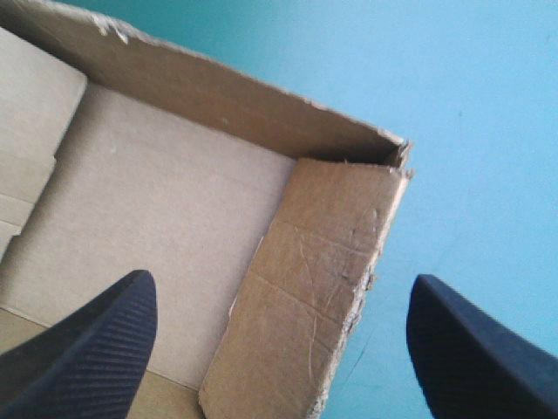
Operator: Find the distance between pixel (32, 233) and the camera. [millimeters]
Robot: approx. 303 mm
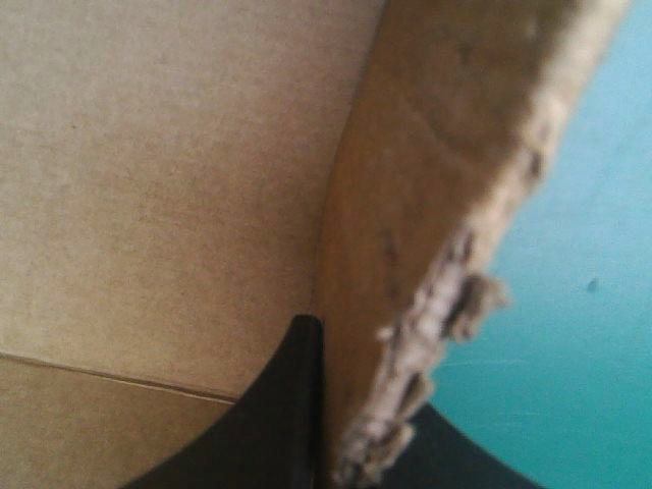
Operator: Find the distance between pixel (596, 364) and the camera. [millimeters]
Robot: approx. 180 mm
